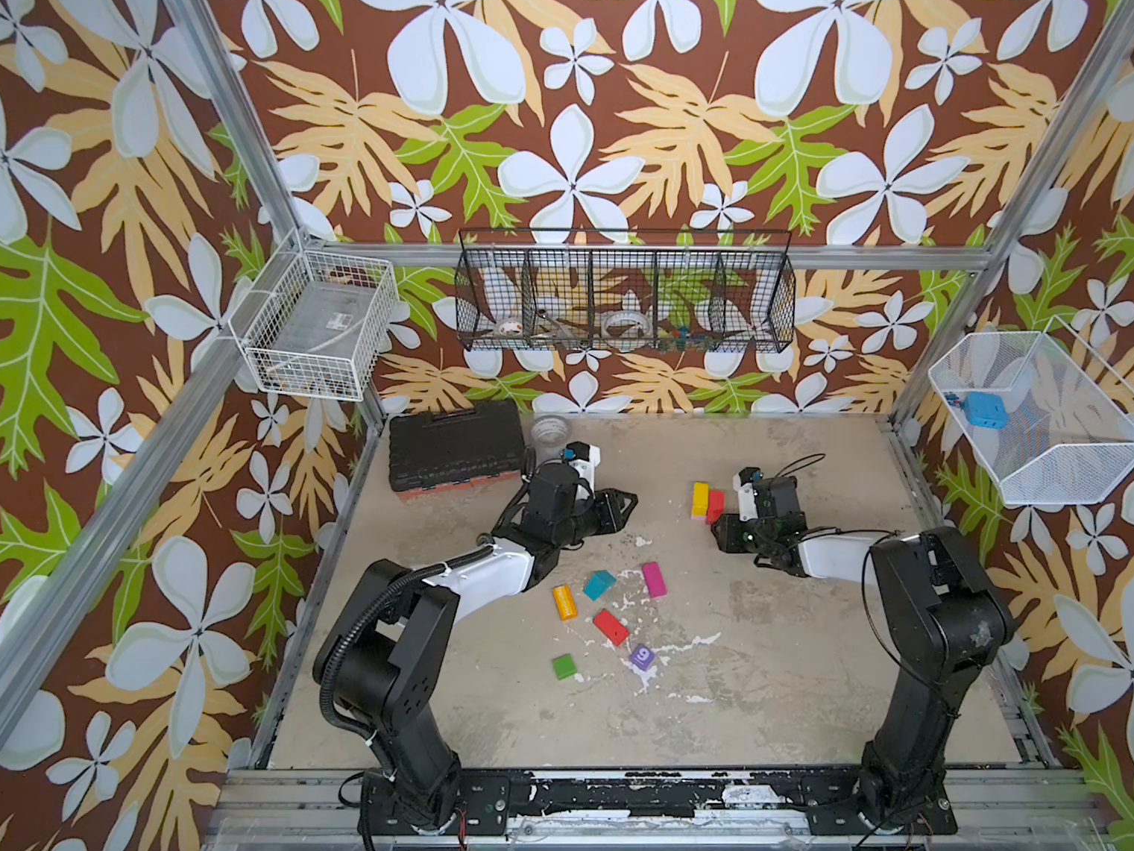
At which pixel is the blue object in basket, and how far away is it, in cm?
(987, 409), 87.6 cm
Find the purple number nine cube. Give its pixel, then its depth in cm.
(643, 657), 87.6 cm
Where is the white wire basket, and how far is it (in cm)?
(313, 324), 87.3 cm
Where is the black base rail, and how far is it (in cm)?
(601, 803), 76.4 cm
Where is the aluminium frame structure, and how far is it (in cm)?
(1049, 825), 74.1 cm
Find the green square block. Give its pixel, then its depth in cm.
(564, 665), 88.5 cm
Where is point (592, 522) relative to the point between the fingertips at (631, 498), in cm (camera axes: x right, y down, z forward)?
-6.1, 3.1, -10.0
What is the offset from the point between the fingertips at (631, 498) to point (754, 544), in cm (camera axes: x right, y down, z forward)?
19.9, 7.4, -2.1
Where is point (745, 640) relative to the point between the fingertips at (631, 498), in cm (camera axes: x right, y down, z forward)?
18.9, 23.5, -0.2
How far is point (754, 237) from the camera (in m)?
0.939
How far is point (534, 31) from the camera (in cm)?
71.6
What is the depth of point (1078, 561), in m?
0.781
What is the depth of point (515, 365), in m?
1.157
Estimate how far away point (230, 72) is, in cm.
74.9
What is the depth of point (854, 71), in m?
0.751
